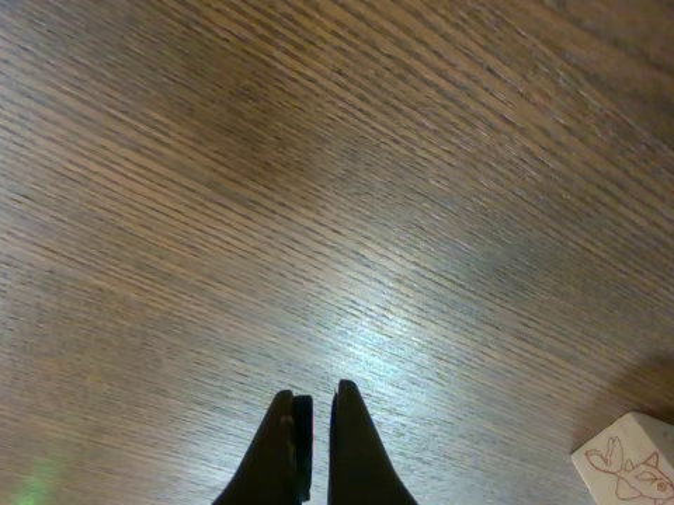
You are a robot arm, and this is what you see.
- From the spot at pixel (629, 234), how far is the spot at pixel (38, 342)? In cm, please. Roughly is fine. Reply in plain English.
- approx 16 centimetres
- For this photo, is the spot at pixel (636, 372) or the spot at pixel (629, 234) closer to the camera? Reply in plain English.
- Going with the spot at pixel (629, 234).
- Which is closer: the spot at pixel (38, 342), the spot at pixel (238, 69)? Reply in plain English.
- The nearer one is the spot at pixel (238, 69).
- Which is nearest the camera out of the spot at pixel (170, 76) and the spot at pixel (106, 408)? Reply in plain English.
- The spot at pixel (170, 76) is the nearer one.
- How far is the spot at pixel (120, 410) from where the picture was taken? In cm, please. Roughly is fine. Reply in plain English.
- It's roughly 14 centimetres from the lens.
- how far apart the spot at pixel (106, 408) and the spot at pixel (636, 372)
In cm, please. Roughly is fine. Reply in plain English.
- I get 17 centimetres.
